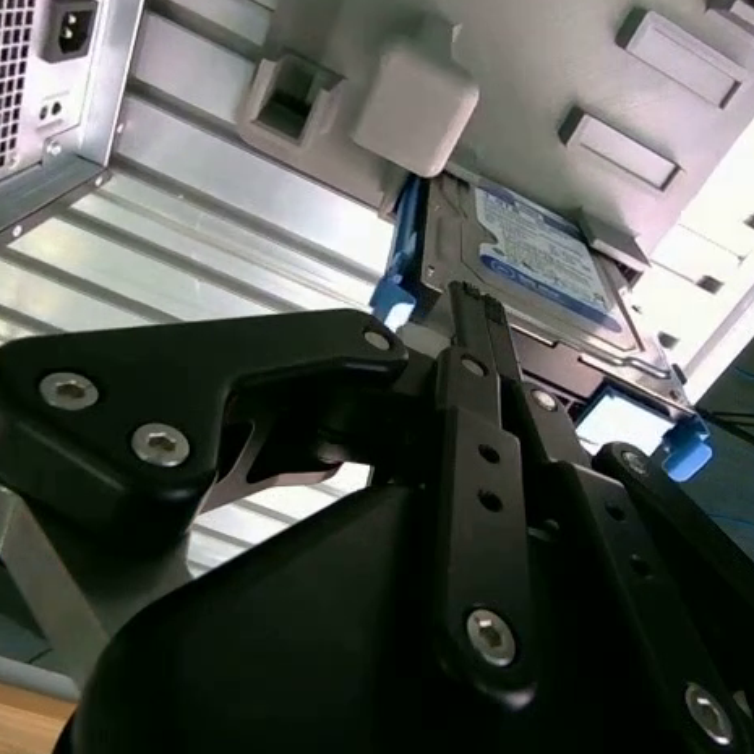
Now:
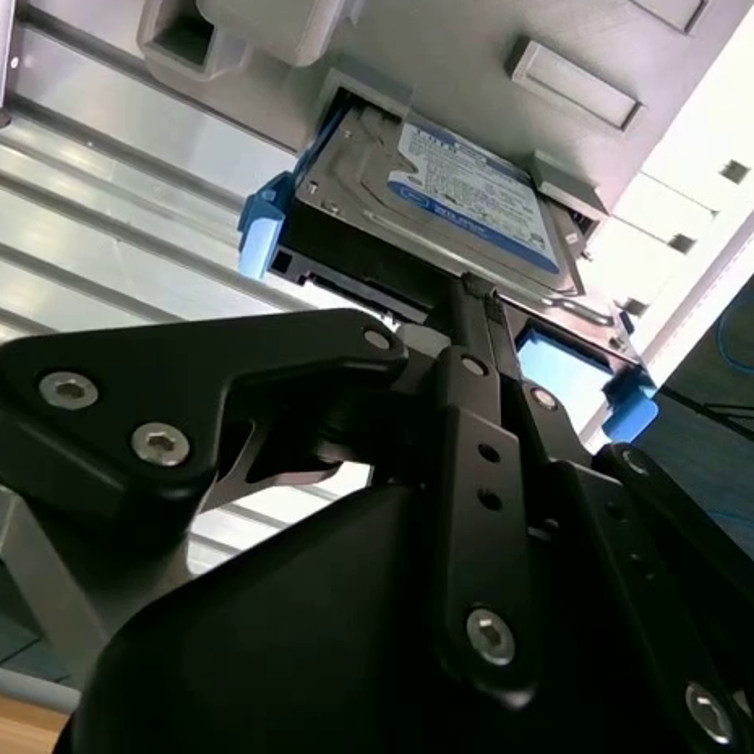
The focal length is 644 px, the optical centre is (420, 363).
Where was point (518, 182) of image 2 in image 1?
[571, 238]
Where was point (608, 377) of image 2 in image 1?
[669, 425]
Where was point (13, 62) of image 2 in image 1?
[119, 127]
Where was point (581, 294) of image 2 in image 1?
[642, 350]
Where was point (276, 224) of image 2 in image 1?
[410, 308]
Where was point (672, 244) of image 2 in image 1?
[700, 284]
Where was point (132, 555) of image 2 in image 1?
on the gripper
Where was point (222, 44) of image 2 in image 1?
[319, 122]
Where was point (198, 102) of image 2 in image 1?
[283, 163]
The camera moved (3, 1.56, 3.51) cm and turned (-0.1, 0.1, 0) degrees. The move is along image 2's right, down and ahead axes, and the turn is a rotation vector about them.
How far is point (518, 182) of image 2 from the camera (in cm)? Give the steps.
In image 1: (571, 238)
Lens distortion: small
With the camera's turn undone = (571, 238) rotated by (0.1, -0.1, 0) degrees = (570, 237)
Parallax in y = 237 − 182 = 55 px
Pixels from centre = 237 − 363 = -126 px
Depth = (focal length × move down − pixels from centre × move ahead) / parallax = (644 × 1.56 − (-126) × 3.51) / 55 = (1004.64 − (-442.26)) / 55 = 1446.9 / 55 = 26.3 cm
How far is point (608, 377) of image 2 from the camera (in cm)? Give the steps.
In image 1: (669, 425)
Lens distortion: small
With the camera's turn undone = (669, 425) rotated by (0.1, -0.1, 0) degrees = (668, 424)
Parallax in x = 668 − 608 = 60 px
Pixels from centre = 668 − 420 = 248 px
Depth = (focal length × move right − pixels from centre × move ahead) / parallax = (644 × 3 − 248 × 3.51) / 60 = (1932 − 870.48) / 60 = 1061.52 / 60 = 17.7 cm
